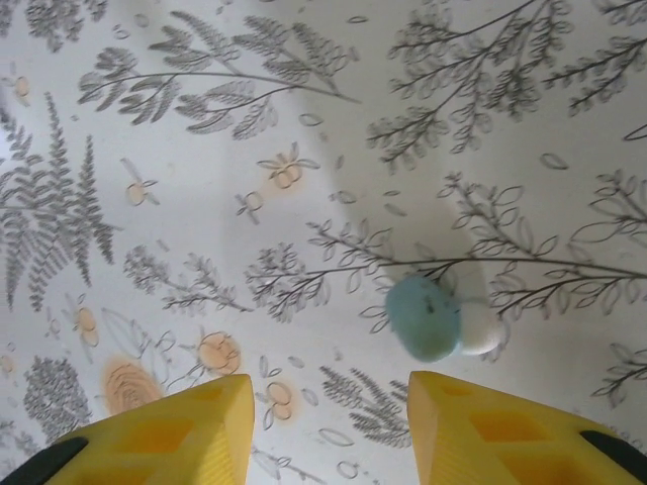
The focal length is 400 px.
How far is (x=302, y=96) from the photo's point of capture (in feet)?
0.358

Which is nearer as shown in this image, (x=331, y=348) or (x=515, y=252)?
(x=515, y=252)

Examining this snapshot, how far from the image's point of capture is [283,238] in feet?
0.394

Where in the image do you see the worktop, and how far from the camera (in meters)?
[202,212], 0.132 meters

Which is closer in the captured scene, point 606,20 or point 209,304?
point 606,20

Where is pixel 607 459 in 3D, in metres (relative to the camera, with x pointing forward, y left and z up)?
(0.056, -0.040, -0.031)

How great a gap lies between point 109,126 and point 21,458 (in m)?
0.203

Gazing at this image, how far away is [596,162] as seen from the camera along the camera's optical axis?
0.083 metres

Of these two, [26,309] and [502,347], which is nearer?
[502,347]

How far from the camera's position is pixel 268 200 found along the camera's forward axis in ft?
0.393

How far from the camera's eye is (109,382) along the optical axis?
171 mm

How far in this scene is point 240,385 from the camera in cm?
8.3

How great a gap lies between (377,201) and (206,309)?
74mm

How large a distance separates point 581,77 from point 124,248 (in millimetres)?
153

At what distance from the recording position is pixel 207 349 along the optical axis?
0.465 ft

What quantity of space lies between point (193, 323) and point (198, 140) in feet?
0.212

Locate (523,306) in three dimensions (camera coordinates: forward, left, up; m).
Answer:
(0.095, -0.047, -0.016)

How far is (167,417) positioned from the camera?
71 millimetres
